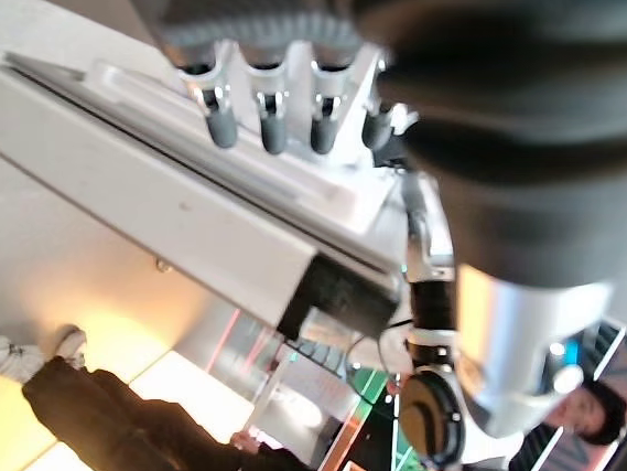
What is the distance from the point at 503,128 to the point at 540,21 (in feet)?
0.049

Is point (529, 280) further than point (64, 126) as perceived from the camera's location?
No

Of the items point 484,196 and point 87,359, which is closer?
point 484,196

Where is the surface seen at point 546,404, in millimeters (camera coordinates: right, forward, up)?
(83, 123, -61)

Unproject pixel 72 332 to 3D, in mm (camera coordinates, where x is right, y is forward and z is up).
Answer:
(-859, 1210, -346)

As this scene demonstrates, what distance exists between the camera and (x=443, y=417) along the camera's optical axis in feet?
0.859

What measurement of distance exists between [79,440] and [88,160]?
1066 mm

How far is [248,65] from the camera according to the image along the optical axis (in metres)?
0.158

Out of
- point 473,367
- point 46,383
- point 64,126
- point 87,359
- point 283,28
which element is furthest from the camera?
point 87,359

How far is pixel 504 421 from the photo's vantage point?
5.17 inches

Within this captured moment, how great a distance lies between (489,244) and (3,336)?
134.5cm

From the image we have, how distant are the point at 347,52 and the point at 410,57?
0.071 m

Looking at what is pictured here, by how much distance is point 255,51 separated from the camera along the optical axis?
5.64 inches

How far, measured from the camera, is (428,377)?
0.915 ft

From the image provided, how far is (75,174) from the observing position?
25.2cm

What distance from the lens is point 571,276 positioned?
0.070 metres

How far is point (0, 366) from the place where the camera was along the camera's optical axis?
3.061 feet

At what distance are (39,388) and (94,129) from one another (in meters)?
1.093

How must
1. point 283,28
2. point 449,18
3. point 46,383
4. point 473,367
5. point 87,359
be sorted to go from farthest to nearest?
point 87,359 → point 46,383 → point 473,367 → point 283,28 → point 449,18

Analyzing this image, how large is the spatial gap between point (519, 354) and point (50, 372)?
4.247ft

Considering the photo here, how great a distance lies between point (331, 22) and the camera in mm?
71

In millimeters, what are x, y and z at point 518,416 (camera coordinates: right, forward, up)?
(75, 126, -67)
